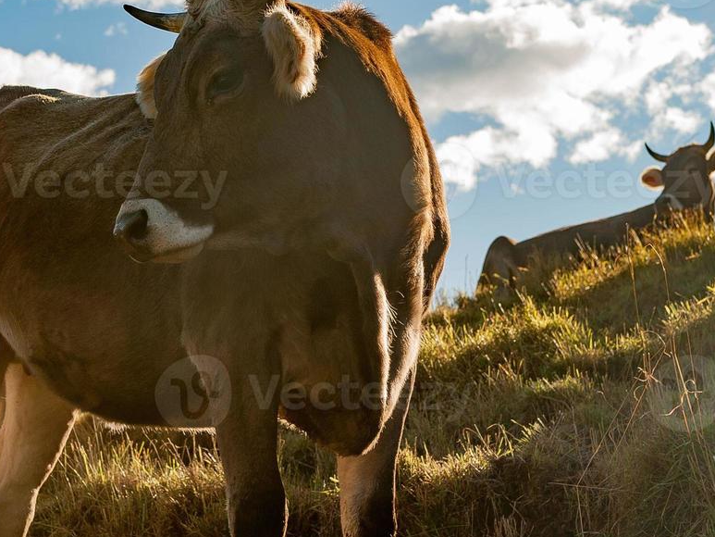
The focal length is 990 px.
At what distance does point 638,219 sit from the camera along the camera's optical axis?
15821 millimetres

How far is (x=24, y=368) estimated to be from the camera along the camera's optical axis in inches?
214

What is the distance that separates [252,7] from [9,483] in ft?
10.7

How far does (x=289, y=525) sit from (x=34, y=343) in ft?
6.43

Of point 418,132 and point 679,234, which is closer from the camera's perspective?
point 418,132

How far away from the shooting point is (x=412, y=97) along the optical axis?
14.4ft

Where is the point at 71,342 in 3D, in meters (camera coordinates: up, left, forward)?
(-0.34, 1.32, 4.50)

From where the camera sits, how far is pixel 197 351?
12.8 ft

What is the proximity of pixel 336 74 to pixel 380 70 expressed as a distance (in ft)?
0.88

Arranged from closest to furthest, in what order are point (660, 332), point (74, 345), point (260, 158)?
point (260, 158) < point (74, 345) < point (660, 332)

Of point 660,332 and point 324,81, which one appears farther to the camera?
point 660,332

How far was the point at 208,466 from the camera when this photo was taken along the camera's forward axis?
6.94 metres

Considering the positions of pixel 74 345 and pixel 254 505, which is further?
pixel 74 345

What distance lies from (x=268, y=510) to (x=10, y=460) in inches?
99.4

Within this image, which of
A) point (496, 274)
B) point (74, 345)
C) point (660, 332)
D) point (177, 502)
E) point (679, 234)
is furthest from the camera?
point (496, 274)

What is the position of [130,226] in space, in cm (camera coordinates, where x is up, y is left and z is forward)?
(15, 79, 339)

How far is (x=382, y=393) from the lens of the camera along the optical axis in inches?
152

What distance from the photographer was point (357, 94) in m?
3.92

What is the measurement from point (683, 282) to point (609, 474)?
17.3ft

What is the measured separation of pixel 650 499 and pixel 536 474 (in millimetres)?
667

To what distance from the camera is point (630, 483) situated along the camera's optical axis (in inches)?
201

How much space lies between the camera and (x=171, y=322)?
4.15 metres

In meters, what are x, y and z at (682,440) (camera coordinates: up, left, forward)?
(-0.85, -1.61, 5.21)
